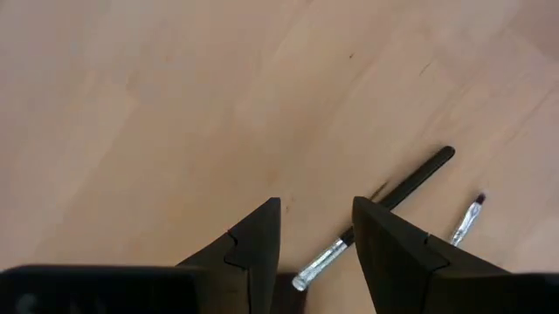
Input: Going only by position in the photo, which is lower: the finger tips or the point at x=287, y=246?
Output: the point at x=287, y=246
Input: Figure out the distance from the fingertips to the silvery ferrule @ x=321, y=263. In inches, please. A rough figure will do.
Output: 3
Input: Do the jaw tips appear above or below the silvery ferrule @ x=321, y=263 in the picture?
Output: above
